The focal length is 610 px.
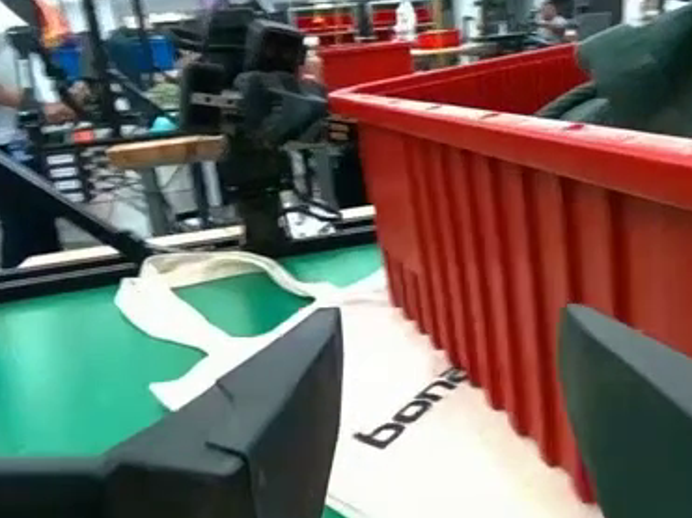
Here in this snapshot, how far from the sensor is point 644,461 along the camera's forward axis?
75 mm

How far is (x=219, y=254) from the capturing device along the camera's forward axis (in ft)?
2.427

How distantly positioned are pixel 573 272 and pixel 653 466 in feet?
0.629

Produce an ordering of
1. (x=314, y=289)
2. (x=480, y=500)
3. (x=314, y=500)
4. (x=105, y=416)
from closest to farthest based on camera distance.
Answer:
(x=314, y=500) → (x=480, y=500) → (x=105, y=416) → (x=314, y=289)

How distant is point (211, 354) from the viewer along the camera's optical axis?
54.4cm

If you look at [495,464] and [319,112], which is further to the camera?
[319,112]

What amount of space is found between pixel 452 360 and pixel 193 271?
0.384 m

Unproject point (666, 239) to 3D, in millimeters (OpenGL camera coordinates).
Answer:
(106, 6, -195)

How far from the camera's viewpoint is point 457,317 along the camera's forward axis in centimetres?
41.6

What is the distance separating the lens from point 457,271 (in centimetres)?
38.6

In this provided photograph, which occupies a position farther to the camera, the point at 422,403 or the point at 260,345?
the point at 260,345

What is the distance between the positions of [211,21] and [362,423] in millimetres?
429

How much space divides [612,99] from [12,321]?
639mm

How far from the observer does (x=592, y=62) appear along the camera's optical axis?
1.214 feet

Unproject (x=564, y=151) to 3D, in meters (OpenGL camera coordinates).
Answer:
(0.080, 0.039, -0.216)

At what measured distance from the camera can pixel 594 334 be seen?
0.093m

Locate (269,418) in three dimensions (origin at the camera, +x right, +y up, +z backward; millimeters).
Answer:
(-8, -18, -69)

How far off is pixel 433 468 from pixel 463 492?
0.026 meters

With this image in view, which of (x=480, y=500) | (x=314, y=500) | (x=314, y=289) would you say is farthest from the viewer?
(x=314, y=289)

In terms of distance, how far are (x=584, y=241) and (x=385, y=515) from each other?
0.186m

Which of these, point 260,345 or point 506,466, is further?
point 260,345

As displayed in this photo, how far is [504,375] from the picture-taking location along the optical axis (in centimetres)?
36.5

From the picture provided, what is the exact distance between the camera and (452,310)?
1.385 ft
